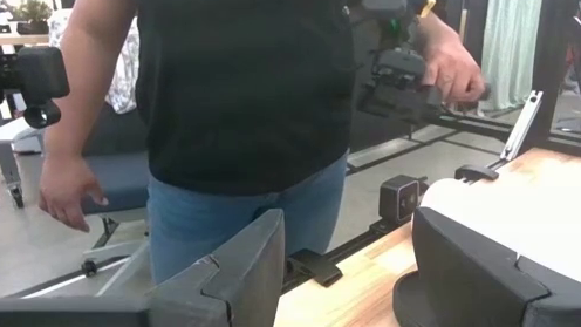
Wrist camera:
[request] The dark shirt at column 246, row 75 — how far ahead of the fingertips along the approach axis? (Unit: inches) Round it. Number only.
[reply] 15
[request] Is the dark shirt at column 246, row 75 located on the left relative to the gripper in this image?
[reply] yes
